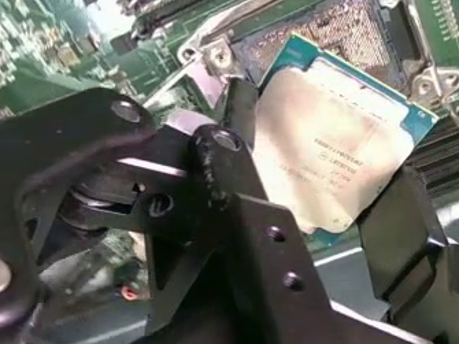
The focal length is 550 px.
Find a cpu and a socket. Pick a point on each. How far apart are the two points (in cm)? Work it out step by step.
Cpu: at (329, 159), depth ≈ 14.7 cm
Socket: at (326, 23), depth ≈ 20.9 cm
Offset in the image plane ≈ 5.5 cm
Depth offset = 20.9 − 14.7 = 6.2 cm
Distance = √(offset in the image plane² + depth offset²) = √(5.5² + 6.2²) = 8.3 cm
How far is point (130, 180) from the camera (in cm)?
10.2
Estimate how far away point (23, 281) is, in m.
0.064
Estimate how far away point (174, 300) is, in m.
0.097
